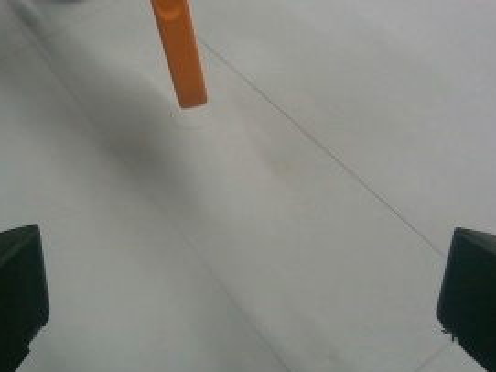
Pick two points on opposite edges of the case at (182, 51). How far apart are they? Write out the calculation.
True size: about 1.1 cm
Edge pixels: (166, 55), (196, 48)
Size in pixels = sqrt((196 - 166)^2 + (55 - 48)^2) = 31 px
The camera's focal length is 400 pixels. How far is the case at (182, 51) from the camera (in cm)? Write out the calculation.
Depth = focal length * true size / size in pixels = 400 * 1.1 / 31 = 14.2 cm
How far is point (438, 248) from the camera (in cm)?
19.0
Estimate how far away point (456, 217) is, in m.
0.196
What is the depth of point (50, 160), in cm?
23.5
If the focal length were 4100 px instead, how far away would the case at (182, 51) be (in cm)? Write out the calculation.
Depth = focal length * true size / size in pixels = 4100 * 1.1 / 31 = 145.5 cm
